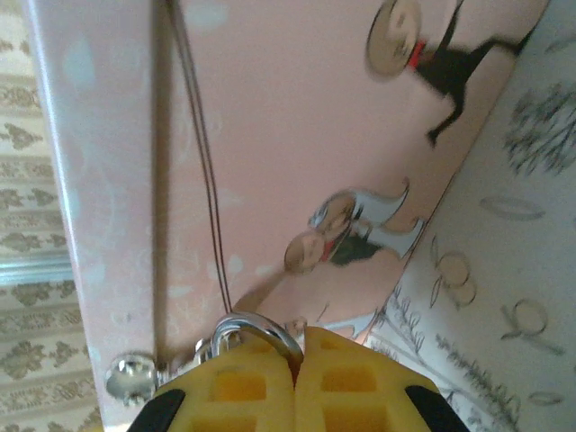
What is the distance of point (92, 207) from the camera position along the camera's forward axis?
6.1 centimetres

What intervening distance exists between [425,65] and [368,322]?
0.085 metres

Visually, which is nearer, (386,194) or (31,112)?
(386,194)

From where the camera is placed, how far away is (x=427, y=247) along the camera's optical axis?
9.8cm

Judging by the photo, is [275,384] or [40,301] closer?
[275,384]

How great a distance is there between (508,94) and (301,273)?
0.205ft

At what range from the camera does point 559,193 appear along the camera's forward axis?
6.6 centimetres

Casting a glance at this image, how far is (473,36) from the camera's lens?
6.6 cm

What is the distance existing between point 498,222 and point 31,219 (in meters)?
0.764

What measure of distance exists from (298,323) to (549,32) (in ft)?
0.299

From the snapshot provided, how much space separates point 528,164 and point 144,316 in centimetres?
8.9

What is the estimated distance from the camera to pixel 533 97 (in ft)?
0.231

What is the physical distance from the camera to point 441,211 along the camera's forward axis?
3.65 inches

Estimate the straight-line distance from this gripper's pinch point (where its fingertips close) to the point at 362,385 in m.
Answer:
0.025

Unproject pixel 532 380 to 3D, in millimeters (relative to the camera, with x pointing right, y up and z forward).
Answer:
(50, -34, 72)

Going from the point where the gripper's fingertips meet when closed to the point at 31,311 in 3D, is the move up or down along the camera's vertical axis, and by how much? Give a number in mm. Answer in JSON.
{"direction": "down", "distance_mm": 159}

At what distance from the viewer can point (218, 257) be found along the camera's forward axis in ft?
0.256

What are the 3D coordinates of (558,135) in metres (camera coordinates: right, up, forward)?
(0.051, 0.015, 0.066)

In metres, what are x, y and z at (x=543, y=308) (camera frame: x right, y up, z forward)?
(0.051, -0.019, 0.070)

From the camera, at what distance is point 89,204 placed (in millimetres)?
60

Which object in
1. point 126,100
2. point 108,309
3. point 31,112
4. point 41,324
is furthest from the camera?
point 41,324

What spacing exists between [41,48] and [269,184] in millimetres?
41

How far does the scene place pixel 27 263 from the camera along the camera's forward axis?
0.721 metres

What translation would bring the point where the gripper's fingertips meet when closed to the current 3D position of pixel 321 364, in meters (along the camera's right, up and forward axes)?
(0.005, 0.005, -0.021)

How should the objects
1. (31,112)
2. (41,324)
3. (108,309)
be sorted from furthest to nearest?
(41,324), (31,112), (108,309)

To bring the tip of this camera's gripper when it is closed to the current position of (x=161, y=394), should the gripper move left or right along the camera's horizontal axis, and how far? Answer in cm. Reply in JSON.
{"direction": "left", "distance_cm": 2.5}

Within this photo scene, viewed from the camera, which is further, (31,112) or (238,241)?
(31,112)
